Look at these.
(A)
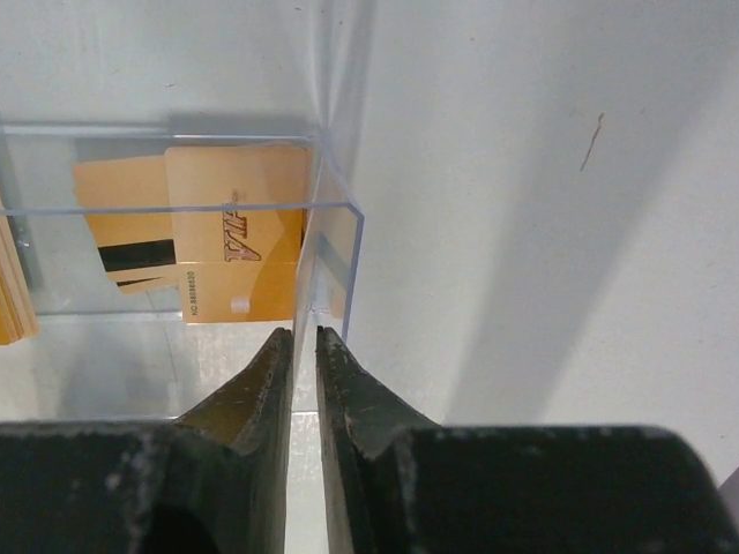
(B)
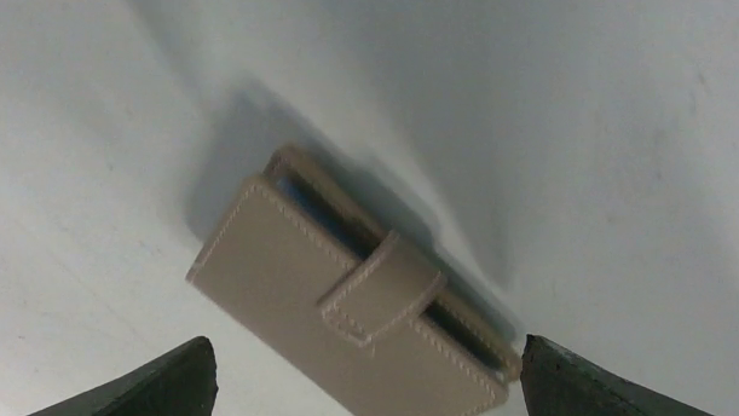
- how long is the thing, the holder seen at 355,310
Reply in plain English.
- I'd say 4.0in.
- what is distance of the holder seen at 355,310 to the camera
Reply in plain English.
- That's 6.3in.
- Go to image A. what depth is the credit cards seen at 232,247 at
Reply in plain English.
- Its depth is about 8.5in.
